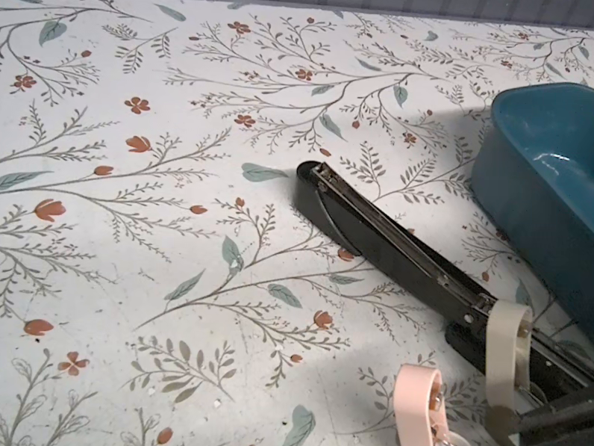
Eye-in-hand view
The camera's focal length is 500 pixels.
How much farther from the viewer is the spot at pixel x=518, y=74 than the teal bin at x=524, y=214 (m)? No need to be exact. Digits only.
Answer:
0.21
Which is farther from the spot the photo was taken from, the spot at pixel x=289, y=412 or the spot at pixel x=146, y=281?
Answer:
spot at pixel x=146, y=281
Calculate the distance from the teal bin at x=524, y=214 to the spot at pixel x=146, y=281. Measure in m. No need to be exact. Digits only.
Answer:
0.26
The spot at pixel x=86, y=393 or the spot at pixel x=527, y=97, farther from camera?
Answer:
spot at pixel x=527, y=97
Checking: how far is the spot at pixel x=554, y=258 from my camera right now (m)? No need to be exact. Digits only.
Answer:
0.33
